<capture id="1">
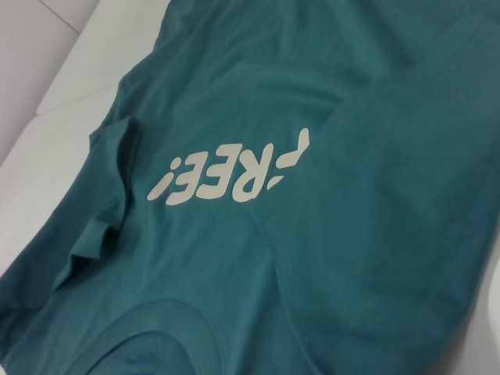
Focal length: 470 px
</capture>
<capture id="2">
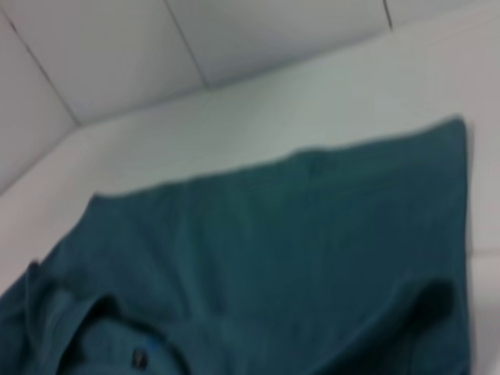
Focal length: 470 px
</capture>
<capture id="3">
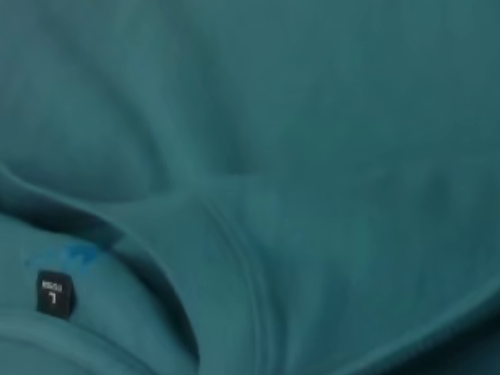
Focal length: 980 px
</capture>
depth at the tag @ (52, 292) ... 35.4 cm.
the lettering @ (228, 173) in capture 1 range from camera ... 38.0 cm.
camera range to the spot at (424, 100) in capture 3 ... 33.0 cm.
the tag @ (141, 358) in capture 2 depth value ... 39.1 cm.
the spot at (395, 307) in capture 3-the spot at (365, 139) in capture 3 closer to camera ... The spot at (395, 307) in capture 3.
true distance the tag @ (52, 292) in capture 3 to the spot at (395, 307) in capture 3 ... 13.3 cm.
